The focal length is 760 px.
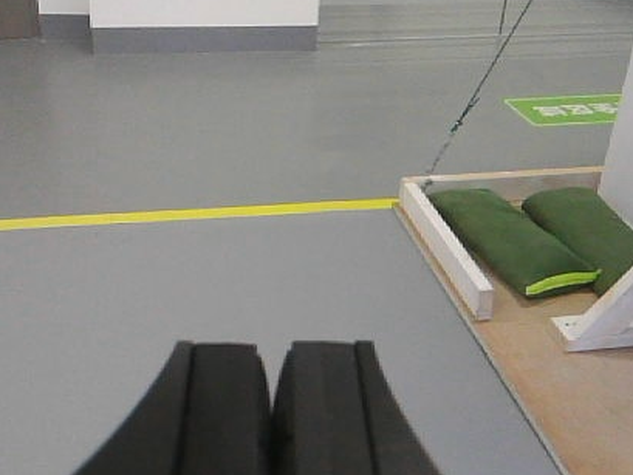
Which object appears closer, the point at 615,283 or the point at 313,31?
the point at 615,283

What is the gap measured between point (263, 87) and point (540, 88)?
1.05 metres

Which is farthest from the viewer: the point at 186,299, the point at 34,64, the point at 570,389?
the point at 34,64

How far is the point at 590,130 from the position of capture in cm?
260.1

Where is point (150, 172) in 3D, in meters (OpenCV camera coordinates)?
(-0.482, -0.189, 2.201)

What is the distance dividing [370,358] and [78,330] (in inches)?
59.91

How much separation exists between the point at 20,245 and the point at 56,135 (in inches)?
26.74

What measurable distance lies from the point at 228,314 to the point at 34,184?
83.3 centimetres

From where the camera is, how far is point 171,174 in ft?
7.20

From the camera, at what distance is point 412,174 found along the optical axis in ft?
7.39

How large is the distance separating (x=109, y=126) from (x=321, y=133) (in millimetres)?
703

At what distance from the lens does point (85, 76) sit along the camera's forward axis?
2.90m

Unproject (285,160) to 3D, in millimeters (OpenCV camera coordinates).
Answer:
(-94, -234, 2304)

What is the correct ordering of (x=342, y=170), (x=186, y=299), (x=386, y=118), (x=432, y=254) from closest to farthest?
1. (x=186, y=299)
2. (x=432, y=254)
3. (x=342, y=170)
4. (x=386, y=118)

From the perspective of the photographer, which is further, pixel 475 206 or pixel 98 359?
pixel 475 206

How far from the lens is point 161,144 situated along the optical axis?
7.768 ft

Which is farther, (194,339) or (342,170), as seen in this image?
(342,170)

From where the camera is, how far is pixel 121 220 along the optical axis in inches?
77.01

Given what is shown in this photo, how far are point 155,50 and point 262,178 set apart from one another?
1.28 meters

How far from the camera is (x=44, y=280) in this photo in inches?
67.26

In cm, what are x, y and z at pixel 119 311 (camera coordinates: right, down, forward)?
(-41.7, 15.8, 161.4)

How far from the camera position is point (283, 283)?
173.2cm

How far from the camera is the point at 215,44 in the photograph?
321.1 centimetres
